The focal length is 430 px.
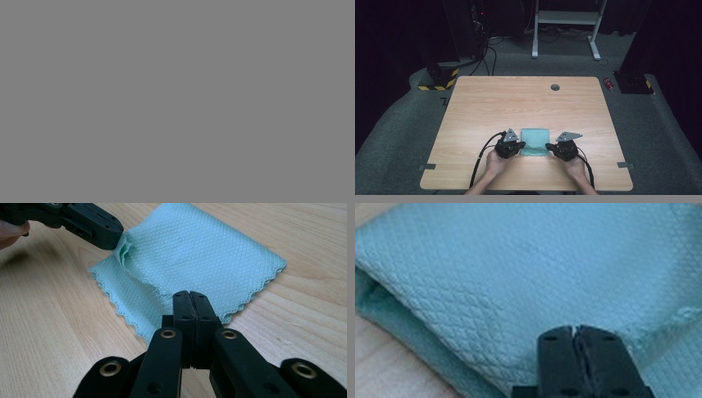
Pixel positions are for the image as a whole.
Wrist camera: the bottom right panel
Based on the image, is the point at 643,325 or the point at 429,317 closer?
the point at 429,317

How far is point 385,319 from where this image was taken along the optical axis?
13.8cm

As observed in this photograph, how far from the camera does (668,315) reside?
0.130 metres

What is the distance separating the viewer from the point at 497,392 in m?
0.112

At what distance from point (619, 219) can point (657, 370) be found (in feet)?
0.225

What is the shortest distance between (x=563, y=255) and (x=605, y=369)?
68 millimetres

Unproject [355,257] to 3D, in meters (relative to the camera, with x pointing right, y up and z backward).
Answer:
(-0.043, 0.011, -0.110)

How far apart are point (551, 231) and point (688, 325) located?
0.186 ft

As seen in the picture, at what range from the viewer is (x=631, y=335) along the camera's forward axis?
120 millimetres

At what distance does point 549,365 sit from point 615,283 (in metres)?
0.063

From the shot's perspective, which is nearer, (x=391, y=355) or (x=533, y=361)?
(x=533, y=361)

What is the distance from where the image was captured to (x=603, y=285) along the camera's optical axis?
0.141m

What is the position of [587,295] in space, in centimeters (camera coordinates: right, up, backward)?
(1.8, 0.1, -13.5)

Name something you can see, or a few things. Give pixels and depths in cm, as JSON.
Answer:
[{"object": "cloth", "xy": [529, 269], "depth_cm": 13.4}]

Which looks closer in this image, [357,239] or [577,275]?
[357,239]

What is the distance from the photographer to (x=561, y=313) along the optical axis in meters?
0.125

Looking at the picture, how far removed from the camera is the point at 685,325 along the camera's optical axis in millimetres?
130

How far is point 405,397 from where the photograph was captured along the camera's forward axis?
0.415 ft
